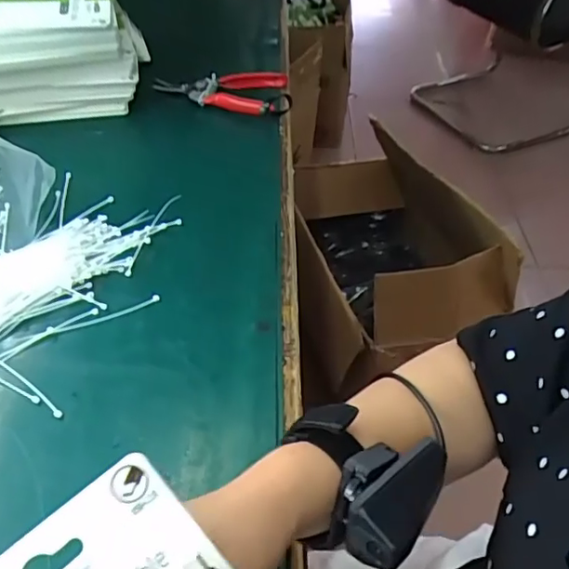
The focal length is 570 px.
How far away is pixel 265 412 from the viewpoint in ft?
1.269

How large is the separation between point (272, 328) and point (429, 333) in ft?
2.119

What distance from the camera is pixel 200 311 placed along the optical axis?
45.4 centimetres

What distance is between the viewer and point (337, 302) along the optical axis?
3.628 ft

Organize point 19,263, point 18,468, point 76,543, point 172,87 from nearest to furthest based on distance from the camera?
point 76,543
point 18,468
point 19,263
point 172,87

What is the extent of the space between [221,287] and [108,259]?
3.88 inches

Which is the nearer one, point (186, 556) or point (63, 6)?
point (186, 556)

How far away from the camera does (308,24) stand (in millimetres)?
1623

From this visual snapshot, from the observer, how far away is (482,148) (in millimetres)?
2170

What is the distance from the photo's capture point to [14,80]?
59.4cm

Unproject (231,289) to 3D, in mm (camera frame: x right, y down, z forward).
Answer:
(-44, 4, 475)

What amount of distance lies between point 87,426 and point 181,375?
71 mm

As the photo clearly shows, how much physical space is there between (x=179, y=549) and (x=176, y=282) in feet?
0.948

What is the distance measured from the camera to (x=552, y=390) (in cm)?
30.6

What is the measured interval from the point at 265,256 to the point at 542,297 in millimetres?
1510

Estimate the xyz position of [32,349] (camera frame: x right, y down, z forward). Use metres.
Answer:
(-0.186, 0.048, 0.418)

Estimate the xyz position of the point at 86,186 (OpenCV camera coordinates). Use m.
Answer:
(-0.191, -0.094, 0.546)

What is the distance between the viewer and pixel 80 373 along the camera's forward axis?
1.339ft

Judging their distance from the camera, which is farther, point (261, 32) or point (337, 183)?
point (337, 183)

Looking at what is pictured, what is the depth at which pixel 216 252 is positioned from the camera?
0.504 meters

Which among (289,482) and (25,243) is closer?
(289,482)

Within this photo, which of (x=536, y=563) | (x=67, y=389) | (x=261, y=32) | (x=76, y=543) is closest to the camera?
(x=76, y=543)

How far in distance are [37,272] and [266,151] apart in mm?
271
